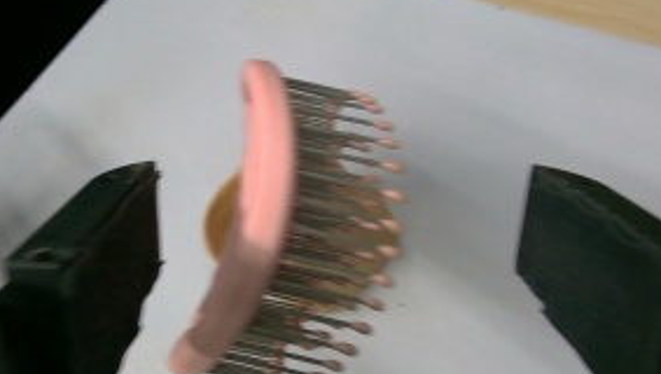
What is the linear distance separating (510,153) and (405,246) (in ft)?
0.260

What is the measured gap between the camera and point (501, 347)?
0.839 ft

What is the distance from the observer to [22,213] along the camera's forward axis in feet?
1.426

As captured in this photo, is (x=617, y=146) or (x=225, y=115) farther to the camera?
(x=225, y=115)

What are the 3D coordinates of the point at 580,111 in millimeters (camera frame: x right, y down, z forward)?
(137, -43, 290)

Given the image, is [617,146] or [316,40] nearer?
[617,146]

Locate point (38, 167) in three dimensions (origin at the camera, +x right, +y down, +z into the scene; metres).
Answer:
(-0.274, -0.018, 0.454)

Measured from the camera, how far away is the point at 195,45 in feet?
1.448

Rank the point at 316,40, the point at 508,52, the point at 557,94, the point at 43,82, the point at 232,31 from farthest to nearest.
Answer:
1. the point at 43,82
2. the point at 232,31
3. the point at 316,40
4. the point at 508,52
5. the point at 557,94

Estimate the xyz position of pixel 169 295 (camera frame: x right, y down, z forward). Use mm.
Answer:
(-109, 73, 339)

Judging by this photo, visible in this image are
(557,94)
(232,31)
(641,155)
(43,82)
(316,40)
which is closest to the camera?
(641,155)

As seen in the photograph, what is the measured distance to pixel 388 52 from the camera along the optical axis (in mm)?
357

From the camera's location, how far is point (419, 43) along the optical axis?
0.350 m

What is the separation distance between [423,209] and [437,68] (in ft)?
0.324

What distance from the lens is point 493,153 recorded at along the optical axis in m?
0.298

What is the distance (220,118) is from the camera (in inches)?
15.42

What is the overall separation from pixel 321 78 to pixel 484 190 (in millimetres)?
146

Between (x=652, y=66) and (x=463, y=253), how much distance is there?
145mm

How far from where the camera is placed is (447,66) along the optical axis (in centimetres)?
33.4

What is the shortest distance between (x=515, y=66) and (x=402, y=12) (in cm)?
9.5

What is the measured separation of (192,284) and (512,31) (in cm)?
26.4

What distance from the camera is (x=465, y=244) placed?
0.282 m

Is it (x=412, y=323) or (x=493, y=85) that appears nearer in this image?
(x=412, y=323)
